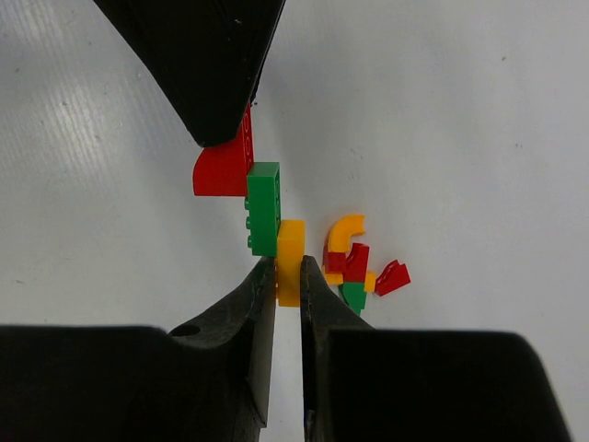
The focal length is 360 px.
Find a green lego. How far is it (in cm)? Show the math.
Location: (262, 202)
Edge pixels: (262, 162), (262, 255)
Apparent size = 255 - 162 = 93 px
True size ≈ 3.4 cm
Distance = focal length × true size / apparent size = 360 × 3.4 / 93 = 13.2 cm
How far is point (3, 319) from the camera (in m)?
0.26
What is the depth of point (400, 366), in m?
0.03
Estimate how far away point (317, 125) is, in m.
0.30
